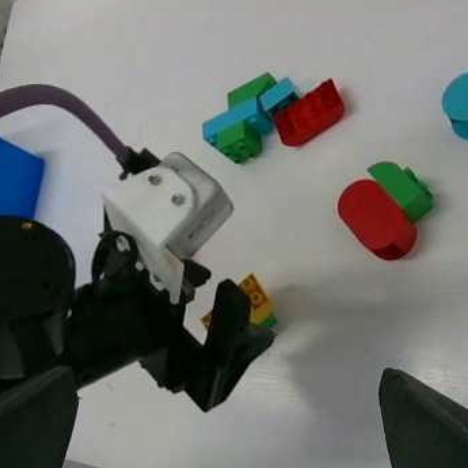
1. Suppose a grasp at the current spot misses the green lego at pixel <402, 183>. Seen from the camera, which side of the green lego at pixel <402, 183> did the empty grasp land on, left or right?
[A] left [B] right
[A] left
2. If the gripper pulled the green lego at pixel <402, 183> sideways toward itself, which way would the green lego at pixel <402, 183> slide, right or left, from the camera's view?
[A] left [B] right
[A] left
